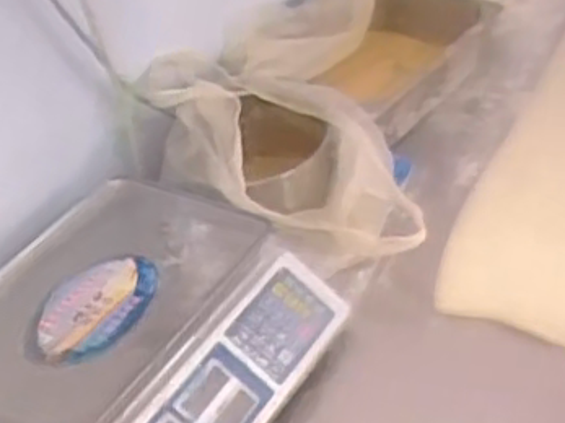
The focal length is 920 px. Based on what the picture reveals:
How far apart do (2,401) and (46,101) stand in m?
0.362

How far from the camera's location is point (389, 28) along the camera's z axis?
1409mm

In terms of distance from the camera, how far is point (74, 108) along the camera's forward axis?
1.096m

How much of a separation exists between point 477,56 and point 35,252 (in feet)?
2.156

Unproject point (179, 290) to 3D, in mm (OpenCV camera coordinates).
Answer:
(-103, 81, 958)

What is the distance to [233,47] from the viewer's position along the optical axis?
51.26 inches

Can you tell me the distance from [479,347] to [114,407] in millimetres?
356

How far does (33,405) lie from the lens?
0.877 meters

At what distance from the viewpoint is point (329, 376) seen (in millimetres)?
934

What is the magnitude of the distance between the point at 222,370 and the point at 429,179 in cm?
45.8

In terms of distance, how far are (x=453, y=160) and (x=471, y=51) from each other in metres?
0.158

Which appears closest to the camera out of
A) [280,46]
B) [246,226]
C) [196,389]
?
[196,389]

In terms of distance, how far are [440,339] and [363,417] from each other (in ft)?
0.460

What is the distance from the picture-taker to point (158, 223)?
1007 mm

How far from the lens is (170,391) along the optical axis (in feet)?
2.879

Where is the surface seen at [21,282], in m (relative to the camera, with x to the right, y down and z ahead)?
(-0.261, 0.072, 0.965)

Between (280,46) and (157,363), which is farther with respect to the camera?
(280,46)

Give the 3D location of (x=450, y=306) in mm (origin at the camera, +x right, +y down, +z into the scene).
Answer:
(185, 104, 995)

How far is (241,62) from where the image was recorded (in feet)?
4.304

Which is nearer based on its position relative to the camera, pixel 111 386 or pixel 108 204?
pixel 111 386

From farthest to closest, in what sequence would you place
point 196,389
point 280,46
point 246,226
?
point 280,46 > point 246,226 > point 196,389

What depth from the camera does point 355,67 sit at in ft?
4.539

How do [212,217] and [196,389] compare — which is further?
[212,217]
